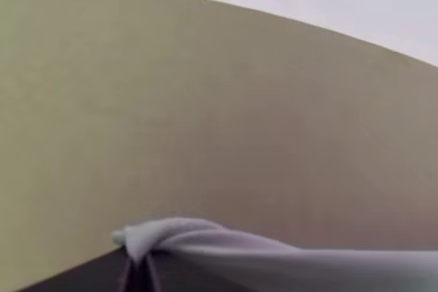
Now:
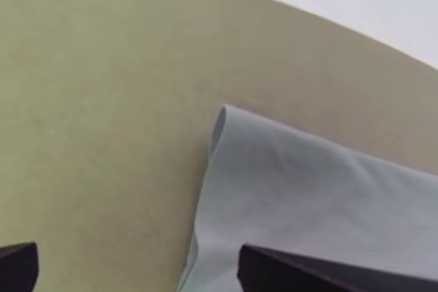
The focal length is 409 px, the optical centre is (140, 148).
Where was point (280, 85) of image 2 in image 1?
[189, 89]
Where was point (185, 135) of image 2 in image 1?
[69, 165]
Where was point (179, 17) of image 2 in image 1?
[69, 28]
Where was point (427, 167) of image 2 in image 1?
[379, 159]
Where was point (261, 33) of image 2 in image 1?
[167, 33]
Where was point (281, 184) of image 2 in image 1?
[190, 207]
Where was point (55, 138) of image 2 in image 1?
out of view
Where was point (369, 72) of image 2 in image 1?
[300, 60]
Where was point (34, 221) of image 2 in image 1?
out of view
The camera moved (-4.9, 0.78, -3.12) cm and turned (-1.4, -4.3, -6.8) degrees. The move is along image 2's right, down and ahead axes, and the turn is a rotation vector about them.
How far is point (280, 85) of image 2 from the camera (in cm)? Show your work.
Match in image 1: (189, 89)
Lens distortion: too large to triangulate
Estimated depth ≈ 29.0 cm
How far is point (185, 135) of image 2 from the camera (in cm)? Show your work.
Match in image 1: (69, 165)
Lens distortion: small
With the camera's turn undone = (69, 165) rotated by (1.4, 4.3, 6.8) degrees = (99, 148)
Disparity in x = 99 − 185 = -86 px
Pixels from centre = 99 − 140 = -41 px
Depth = (focal length × move right − pixels from centre × move ahead) / disparity = (409 × (-4.9) − (-41) × (-3.12)) / (-86) = (-2004.1 − 127.92) / (-86) = -2132.02 / (-86) = 24.8 cm
